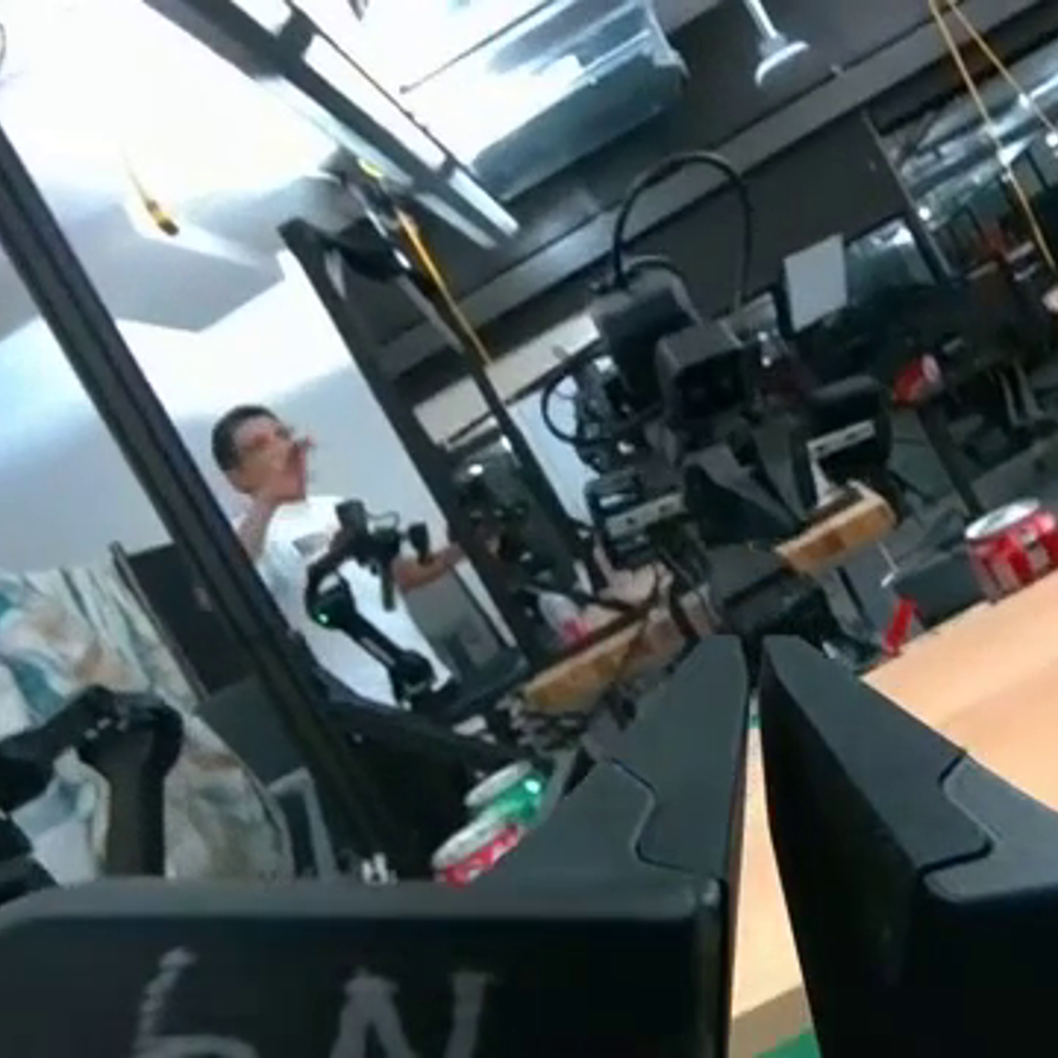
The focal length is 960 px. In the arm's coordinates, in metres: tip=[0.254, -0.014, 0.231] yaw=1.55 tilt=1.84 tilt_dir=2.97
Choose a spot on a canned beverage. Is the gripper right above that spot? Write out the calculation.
Canned beverage: pixel (1018, 542)
Going straight down, the gripper lands: below the picture
Gap right in the picture ~ 0.147 m
Gap up in the picture ~ 0.392 m
Picture right, in the arm's axes = (cos(yaw), sin(yaw)) = (cos(1.55), sin(1.55)) = (0.021, 1.000)
Picture up, in the arm's axes = (-sin(yaw), cos(yaw)) = (-1.000, 0.021)
Move = gap right * picture right + gap up * picture up = 0.147 * (0.021, 1.000) + 0.392 * (-1.000, 0.021) = (-0.389, 0.155) m
New position = tip + move = (0.254, -0.014) + (-0.389, 0.155) = (-0.135, 0.141) m
Length of the move = sqrt((-0.389)**2 + 0.155**2) = 0.419 m
Lined up (within 0.02 m)? 0.419 >= 0.02, so no
